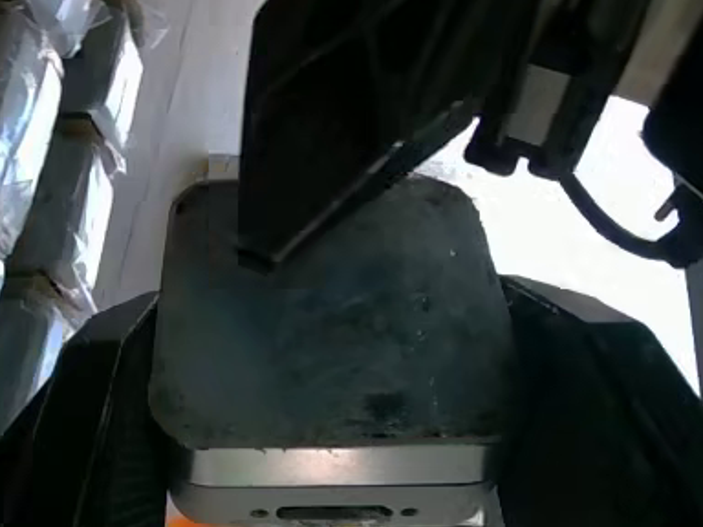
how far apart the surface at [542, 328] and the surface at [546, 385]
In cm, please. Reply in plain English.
The actual distance between the surface at [542, 328] and the surface at [546, 385] is close to 0.7 cm.

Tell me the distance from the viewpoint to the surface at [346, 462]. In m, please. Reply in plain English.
Relative to the camera, the surface at [346, 462] sits at a depth of 0.080 m.

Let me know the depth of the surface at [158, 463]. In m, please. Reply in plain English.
From the viewpoint of this photo, the surface at [158, 463] is 0.083 m away.

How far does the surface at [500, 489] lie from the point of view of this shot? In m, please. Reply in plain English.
The camera sees the surface at [500, 489] at a depth of 0.090 m.

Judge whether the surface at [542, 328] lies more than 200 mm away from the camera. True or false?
False

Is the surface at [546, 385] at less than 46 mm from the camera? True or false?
False

